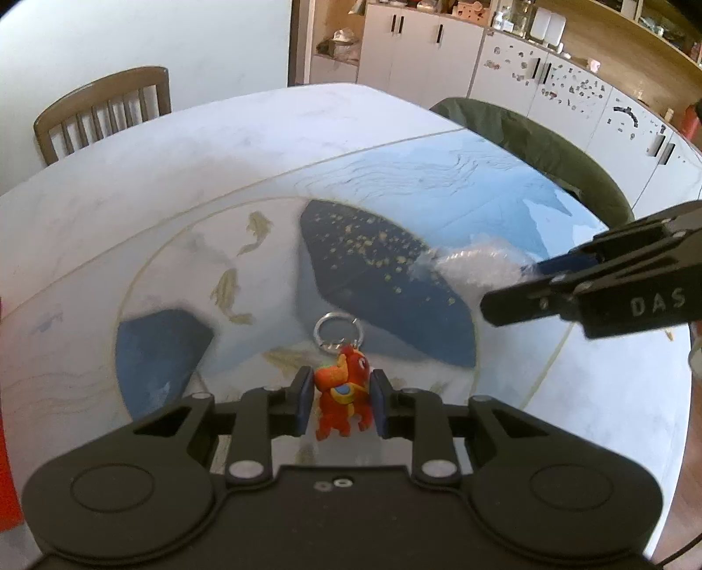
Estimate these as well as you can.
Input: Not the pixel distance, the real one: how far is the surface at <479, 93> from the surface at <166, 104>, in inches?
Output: 68.8 inches
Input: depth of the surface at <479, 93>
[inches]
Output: 63.2 inches
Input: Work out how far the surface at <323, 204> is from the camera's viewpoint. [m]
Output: 0.281 metres
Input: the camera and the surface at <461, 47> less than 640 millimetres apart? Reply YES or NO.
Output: NO
